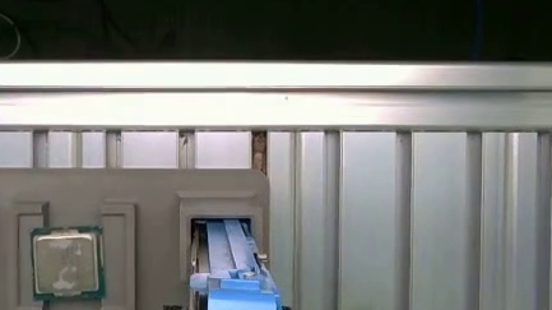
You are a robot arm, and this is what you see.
Query: What's the minimum gripper opening that fits around the processor chip? [millimetres]
Result: 36 mm
